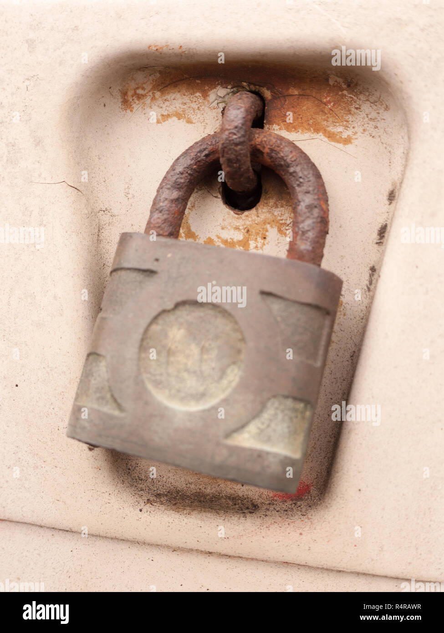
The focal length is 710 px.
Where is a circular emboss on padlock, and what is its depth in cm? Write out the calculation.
Location: (191, 354)
Edges: (160, 400), (223, 309)
Apparent span = √((223 - 160)² + (400 - 309)²) = 111 px
Real span ≈ 2.1 cm
Depth = focal length × real span / apparent span = 710 × 2.1 / 111 = 13.4 cm
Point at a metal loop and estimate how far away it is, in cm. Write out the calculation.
Location: (265, 155)
Edges: (163, 178), (327, 200)
Apparent span = √((327 - 163)² + (200 - 178)²) = 165 px
Real span ≈ 3.3 cm
Depth = focal length × real span / apparent span = 710 × 3.3 / 165 = 14.2 cm
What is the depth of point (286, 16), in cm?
15.0
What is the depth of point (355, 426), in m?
0.148
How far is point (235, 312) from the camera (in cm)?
12.9
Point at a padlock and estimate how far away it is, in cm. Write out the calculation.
Location: (212, 334)
Edges: (174, 463), (273, 134)
Apparent span = √((273 - 174)² + (463 - 134)²) = 344 px
Real span ≈ 6.4 cm
Depth = focal length × real span / apparent span = 710 × 6.4 / 344 = 13.2 cm
